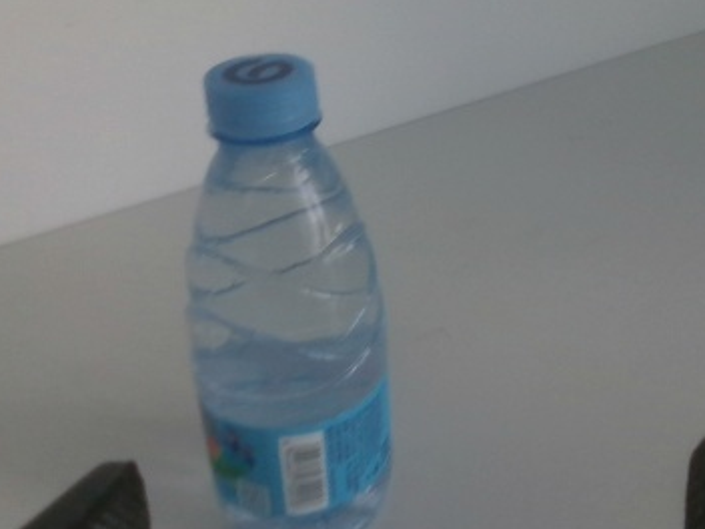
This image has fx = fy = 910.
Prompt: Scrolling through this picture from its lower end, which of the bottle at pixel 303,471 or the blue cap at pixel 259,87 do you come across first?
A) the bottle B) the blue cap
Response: A

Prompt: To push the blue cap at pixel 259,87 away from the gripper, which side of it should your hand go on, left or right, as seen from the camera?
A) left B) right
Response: B

